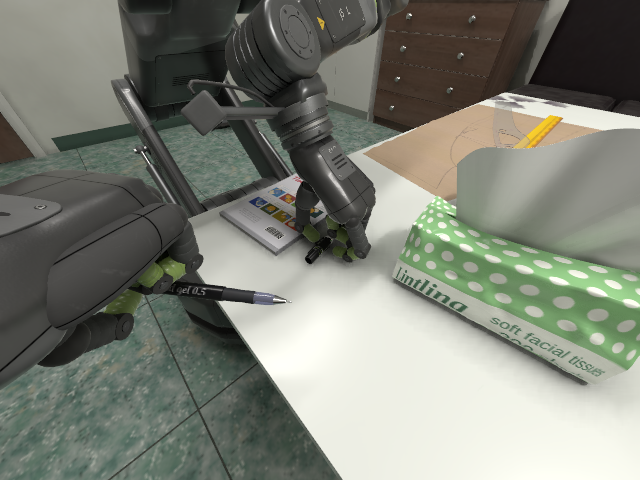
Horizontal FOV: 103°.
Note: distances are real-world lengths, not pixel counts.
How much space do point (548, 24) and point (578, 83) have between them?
1.457 feet

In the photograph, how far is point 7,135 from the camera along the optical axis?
1504 mm

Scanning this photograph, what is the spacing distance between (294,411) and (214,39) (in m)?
0.666

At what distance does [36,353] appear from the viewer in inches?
3.02

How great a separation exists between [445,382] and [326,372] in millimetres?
104

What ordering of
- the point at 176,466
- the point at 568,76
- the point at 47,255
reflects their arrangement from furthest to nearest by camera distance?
the point at 568,76, the point at 176,466, the point at 47,255

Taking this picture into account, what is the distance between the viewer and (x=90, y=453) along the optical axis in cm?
56.7

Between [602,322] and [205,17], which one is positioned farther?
[205,17]

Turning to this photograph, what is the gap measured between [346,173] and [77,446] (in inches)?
33.13

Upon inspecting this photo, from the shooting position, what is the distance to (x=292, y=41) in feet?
0.715

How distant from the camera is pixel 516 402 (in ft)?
0.696

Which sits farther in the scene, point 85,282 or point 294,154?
point 294,154

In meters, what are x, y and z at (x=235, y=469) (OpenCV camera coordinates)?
(-0.182, 0.495, 0.551)

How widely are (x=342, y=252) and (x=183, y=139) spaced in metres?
2.010

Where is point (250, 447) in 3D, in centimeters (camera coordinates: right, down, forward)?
(-15.7, 47.0, 57.9)

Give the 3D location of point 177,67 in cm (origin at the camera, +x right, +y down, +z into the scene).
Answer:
(-31.2, -37.7, 55.9)

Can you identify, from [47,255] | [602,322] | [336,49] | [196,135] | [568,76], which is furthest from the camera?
[196,135]

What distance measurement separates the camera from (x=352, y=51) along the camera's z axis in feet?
6.590

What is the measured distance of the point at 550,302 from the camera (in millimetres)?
215

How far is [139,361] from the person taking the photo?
2.340 ft

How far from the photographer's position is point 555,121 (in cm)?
74.1

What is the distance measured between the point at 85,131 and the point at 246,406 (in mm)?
2105

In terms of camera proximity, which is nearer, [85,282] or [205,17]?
[85,282]
